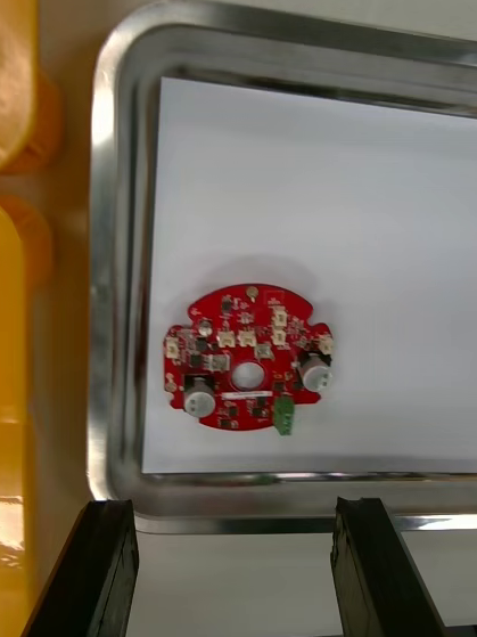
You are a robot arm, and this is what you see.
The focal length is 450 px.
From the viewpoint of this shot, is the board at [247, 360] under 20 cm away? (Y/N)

N

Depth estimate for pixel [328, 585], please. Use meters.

Measured from the camera, pixel [328, 585] is 0.307 m away.

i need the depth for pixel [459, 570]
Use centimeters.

The depth of pixel [459, 570] is 32.1 cm.

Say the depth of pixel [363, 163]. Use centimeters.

The depth of pixel [363, 163] is 23.3 cm.

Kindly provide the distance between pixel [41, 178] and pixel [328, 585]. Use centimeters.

As the crow flies, pixel [41, 178] to pixel [328, 585] is 30.9 cm.

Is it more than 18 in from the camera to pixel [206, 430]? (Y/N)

N

